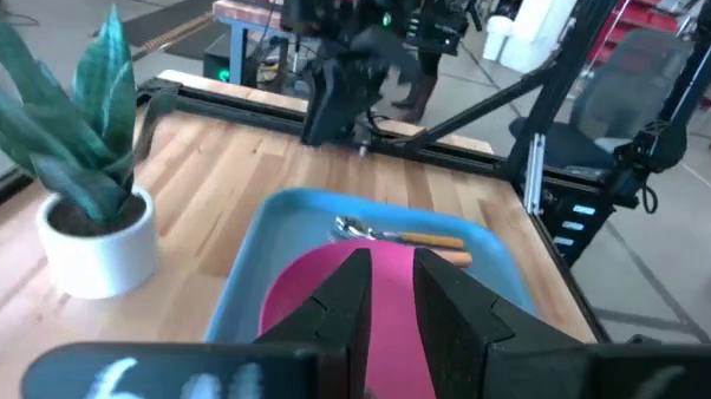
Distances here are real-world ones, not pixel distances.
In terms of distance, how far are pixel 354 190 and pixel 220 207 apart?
0.215 meters

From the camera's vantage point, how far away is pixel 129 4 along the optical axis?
393.9cm

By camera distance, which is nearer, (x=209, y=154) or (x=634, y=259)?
(x=209, y=154)

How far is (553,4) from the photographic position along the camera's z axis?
4.200 metres

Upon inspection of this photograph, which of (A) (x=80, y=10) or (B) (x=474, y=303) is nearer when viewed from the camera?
(B) (x=474, y=303)

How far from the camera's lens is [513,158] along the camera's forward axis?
0.762 meters

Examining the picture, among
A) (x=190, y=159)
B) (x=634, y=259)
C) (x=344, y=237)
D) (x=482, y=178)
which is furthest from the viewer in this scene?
(x=634, y=259)

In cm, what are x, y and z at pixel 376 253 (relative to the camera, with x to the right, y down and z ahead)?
(2.6, 6.6, 47.2)

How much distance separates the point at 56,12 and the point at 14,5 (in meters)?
0.288

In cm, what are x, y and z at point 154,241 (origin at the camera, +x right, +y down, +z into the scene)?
(-20.9, 4.3, 39.8)

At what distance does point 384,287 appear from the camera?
1.517 feet

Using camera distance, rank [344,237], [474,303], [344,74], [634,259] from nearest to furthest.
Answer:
[474,303], [344,74], [344,237], [634,259]

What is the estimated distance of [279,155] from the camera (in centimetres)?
67.4

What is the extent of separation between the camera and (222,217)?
1.675 feet

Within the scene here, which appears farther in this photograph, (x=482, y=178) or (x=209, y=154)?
(x=482, y=178)

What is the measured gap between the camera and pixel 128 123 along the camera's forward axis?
1.108ft

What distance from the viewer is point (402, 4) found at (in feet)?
1.202

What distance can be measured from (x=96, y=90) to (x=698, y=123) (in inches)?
239.23

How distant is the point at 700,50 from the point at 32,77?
0.925 m

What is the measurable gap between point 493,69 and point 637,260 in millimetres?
2986

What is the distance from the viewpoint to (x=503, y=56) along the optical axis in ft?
15.193

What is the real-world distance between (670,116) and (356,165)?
0.593 m

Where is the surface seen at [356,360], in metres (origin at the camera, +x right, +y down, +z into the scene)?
(0.000, 0.026, 0.061)
